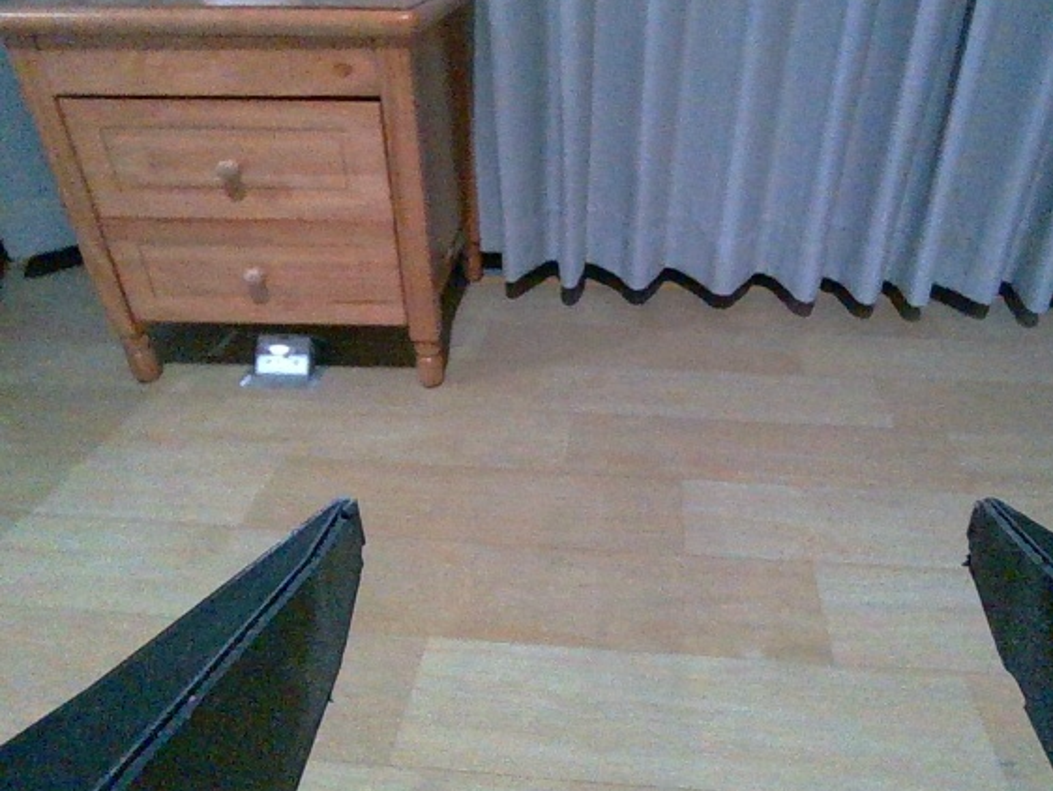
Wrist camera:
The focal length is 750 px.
Prompt: Is the width of the drawer at (156, 158) greater than 30cm? Return JSON.
Response: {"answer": false}

Prompt: Which way must the drawer at (156, 158) move to be centred horizontally in the photo, right or left? Return JSON.
Response: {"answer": "right"}

Prompt: To move the nightstand at (259, 152) onto the spot where the drawer at (156, 158) is, which way and how far in camera left/right, up/down and forward/back? (Unit: cm) Count right and up and forward as positive. Return JSON.
Response: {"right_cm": -13.0, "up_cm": -0.3, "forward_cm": 0.9}

